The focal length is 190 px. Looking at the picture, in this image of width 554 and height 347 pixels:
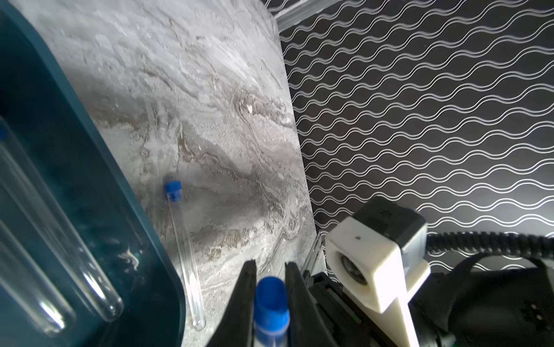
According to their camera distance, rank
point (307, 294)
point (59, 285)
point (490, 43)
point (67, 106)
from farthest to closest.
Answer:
1. point (490, 43)
2. point (59, 285)
3. point (67, 106)
4. point (307, 294)

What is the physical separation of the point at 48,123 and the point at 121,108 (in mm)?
77

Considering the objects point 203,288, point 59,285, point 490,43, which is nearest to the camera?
point 59,285

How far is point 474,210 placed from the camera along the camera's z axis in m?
0.521

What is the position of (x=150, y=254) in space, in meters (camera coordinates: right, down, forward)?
(-0.084, 0.058, 0.134)

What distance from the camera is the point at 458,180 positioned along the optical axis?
530 mm

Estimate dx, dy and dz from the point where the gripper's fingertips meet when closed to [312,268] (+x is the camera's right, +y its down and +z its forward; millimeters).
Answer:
(125, 250, 504)

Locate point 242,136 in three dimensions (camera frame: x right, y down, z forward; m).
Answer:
(-0.056, -0.050, 0.361)

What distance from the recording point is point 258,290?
7.4 centimetres

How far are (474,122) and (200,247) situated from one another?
69.8 centimetres

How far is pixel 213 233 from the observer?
26.5 centimetres

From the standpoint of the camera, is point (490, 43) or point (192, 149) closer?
point (192, 149)

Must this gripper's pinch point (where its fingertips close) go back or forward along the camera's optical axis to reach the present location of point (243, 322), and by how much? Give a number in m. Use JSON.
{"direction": "back", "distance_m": 0.034}

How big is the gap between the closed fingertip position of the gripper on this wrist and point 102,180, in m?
0.115

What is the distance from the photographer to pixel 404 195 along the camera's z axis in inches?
23.22

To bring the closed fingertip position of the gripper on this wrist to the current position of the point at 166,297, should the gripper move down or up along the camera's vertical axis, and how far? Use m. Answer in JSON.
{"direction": "down", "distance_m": 0.043}

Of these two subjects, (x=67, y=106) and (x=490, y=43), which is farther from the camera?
(x=490, y=43)

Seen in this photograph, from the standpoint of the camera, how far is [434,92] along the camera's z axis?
0.534 meters

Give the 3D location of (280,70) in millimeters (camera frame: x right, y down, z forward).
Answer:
(26, -276, 609)

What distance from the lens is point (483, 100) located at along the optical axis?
49.2 cm

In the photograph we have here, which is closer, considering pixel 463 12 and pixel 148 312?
pixel 148 312

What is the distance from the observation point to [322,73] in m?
0.665

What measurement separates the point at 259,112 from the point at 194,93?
0.609 ft

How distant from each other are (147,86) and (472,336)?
13.97 inches

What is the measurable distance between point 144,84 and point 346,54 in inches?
24.24

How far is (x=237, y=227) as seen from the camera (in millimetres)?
310

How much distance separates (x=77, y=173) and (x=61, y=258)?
2.43 inches
